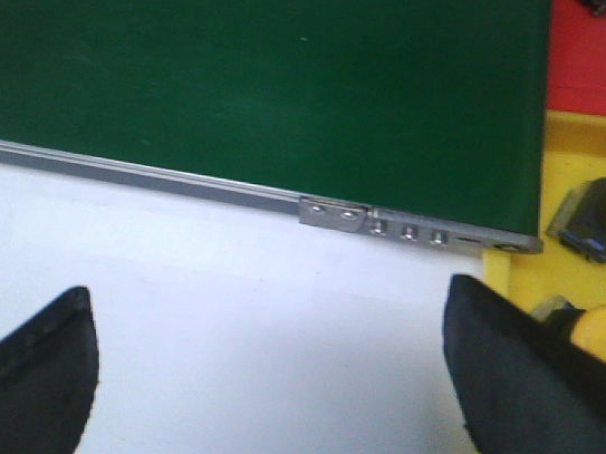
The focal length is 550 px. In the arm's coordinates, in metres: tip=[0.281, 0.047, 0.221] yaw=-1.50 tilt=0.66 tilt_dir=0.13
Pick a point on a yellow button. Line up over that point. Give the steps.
Yellow button: at (599, 330)
Where the gripper would land: (293, 336)
Offset right in the image ≈ 0.130 m
Offset up in the image ≈ 0.000 m
Image right, in the arm's axes = (cos(yaw), sin(yaw)) = (cos(-1.50), sin(-1.50)) = (0.071, -0.997)
Image up, in the arm's axes = (-sin(yaw), cos(yaw)) = (0.997, 0.071)
Move = offset right · image right + offset up · image up = 0.130 · (0.071, -0.997) + 0.000 · (0.997, 0.071) = (0.009, -0.130) m
Target = tip + move = (0.281, 0.047) + (0.009, -0.130) = (0.290, -0.083) m
Length of the move = √(0.009² + (-0.130)²) = 0.130 m
Lined up before the move (within 0.02 m)? 0.130 ≥ 0.02, so no
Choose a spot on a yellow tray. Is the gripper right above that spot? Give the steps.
Yellow tray: at (585, 146)
Where the gripper would land: (293, 336)
Offset right in the image ≈ 0.174 m
Offset up in the image ≈ 0.104 m
Image right, in the arm's axes = (cos(yaw), sin(yaw)) = (cos(-1.50), sin(-1.50)) = (0.071, -0.997)
Image up, in the arm's axes = (-sin(yaw), cos(yaw)) = (0.997, 0.071)
Move = offset right · image right + offset up · image up = 0.174 · (0.071, -0.997) + 0.104 · (0.997, 0.071) = (0.116, -0.166) m
Target = tip + move = (0.281, 0.047) + (0.116, -0.166) = (0.397, -0.119) m
Length of the move = √(0.116² + (-0.166)²) = 0.203 m
Lined up (within 0.02 m)? 0.203 ≥ 0.02, so no
